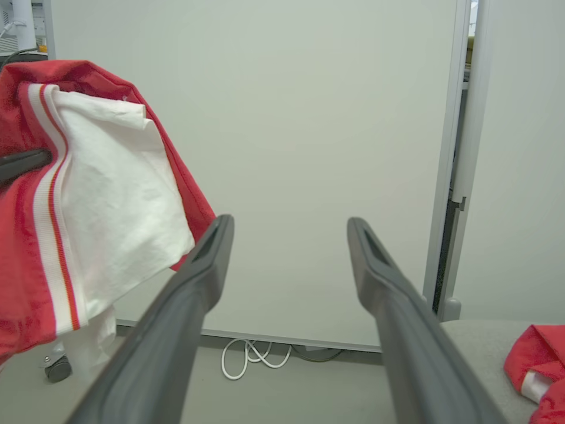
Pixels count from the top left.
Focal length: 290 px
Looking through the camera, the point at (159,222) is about 19.1 cm away.
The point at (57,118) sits 16.8 cm from the camera.
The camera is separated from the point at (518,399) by 29.7 cm.
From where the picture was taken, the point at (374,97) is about 62.6 cm away.
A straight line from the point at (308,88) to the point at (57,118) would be 56.0 cm long.
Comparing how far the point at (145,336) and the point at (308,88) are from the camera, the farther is the point at (308,88).
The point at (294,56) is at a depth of 63.4 cm.
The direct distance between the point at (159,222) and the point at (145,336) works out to 14.0 cm.
